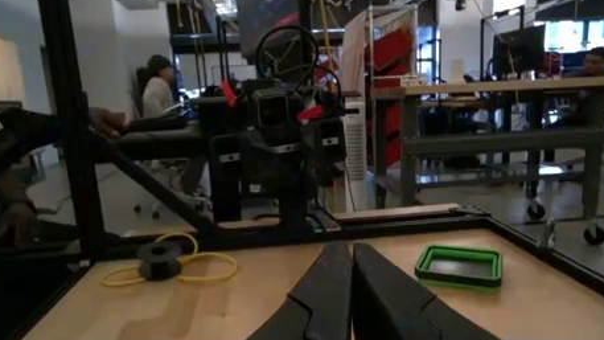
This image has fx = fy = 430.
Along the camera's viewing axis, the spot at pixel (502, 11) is 520.1 centimetres out.
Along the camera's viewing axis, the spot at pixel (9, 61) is 481.1 centimetres out.
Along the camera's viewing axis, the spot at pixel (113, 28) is 517.4 centimetres out.
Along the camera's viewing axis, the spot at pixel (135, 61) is 522.4 centimetres out.
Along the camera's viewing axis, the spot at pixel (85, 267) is 71.2 centimetres out.
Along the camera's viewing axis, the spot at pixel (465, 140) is 254.0 centimetres out.
